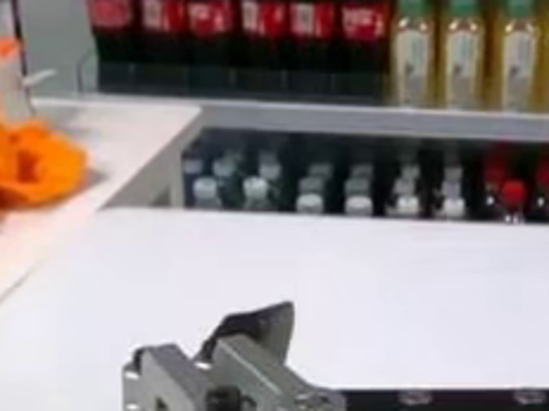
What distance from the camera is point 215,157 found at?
130.4 centimetres

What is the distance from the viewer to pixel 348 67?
3.572 feet

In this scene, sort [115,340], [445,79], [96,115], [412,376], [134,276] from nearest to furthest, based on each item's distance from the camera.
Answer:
1. [412,376]
2. [115,340]
3. [134,276]
4. [96,115]
5. [445,79]

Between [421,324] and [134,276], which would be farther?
[134,276]

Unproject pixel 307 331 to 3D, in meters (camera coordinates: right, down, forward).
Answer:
(0.021, 0.072, 0.465)

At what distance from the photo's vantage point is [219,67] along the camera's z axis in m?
1.114

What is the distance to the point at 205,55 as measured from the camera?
1.109 metres

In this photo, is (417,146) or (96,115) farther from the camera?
(417,146)

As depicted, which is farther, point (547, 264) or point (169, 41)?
point (169, 41)

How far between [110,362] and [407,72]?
713 mm

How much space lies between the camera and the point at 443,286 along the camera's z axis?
501 millimetres

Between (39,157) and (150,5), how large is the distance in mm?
458

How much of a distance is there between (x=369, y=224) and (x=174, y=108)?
36.9 centimetres

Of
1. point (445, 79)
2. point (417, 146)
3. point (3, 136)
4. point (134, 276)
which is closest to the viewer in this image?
point (134, 276)

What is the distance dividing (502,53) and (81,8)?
630mm

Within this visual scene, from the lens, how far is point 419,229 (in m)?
0.576

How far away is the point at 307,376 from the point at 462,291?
0.411 ft

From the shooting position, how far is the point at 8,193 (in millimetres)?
656

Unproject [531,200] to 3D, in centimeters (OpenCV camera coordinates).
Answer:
(38.2, -0.5, 112.7)

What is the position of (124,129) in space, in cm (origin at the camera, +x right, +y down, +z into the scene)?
(-14.7, -7.8, 82.3)

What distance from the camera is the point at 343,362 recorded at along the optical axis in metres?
0.437

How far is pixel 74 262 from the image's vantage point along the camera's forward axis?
55.6 centimetres

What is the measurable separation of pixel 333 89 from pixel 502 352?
711 mm
